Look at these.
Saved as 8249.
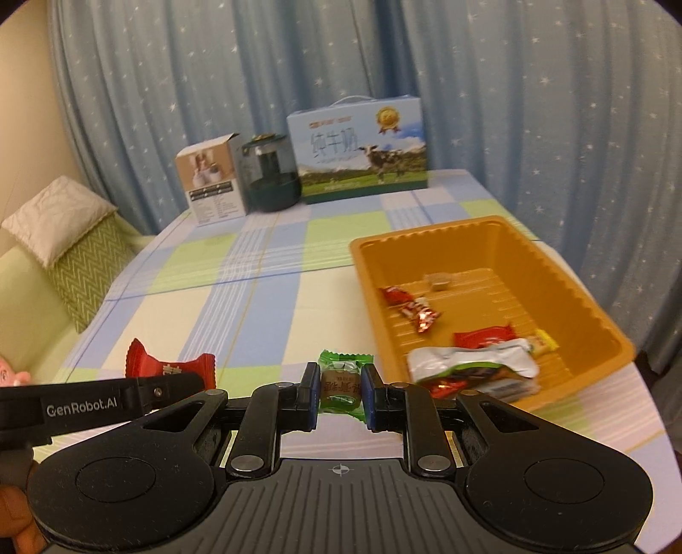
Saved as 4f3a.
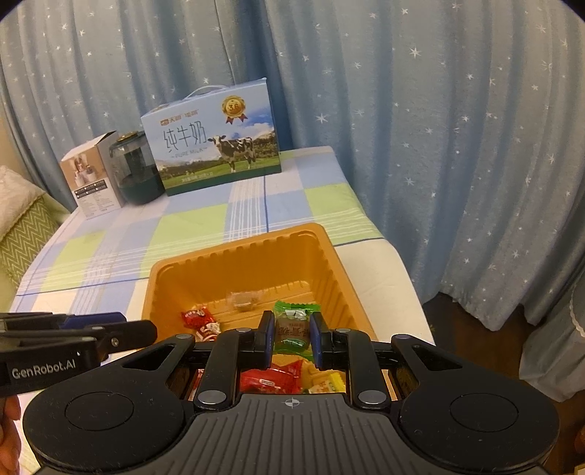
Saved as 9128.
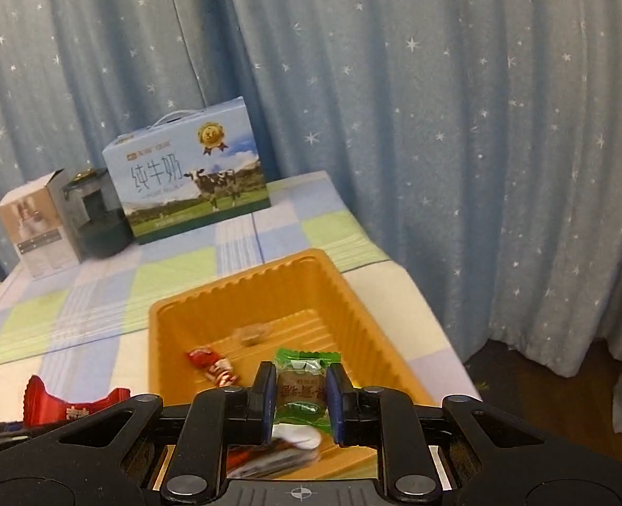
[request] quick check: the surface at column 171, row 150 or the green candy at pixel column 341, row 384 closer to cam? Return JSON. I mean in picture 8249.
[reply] {"value": "green candy at pixel column 341, row 384"}
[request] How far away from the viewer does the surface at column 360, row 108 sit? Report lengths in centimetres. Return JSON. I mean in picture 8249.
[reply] {"value_cm": 56.0}
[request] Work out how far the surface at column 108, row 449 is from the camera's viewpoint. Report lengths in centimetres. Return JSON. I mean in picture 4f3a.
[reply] {"value_cm": 3.3}
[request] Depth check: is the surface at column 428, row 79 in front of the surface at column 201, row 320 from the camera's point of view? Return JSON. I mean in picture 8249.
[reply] {"value": false}
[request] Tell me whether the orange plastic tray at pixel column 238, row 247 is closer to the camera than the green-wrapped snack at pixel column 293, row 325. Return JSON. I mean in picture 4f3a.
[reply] {"value": false}
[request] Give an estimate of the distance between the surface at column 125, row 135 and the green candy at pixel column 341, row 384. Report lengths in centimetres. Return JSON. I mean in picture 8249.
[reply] {"value_cm": 147.9}
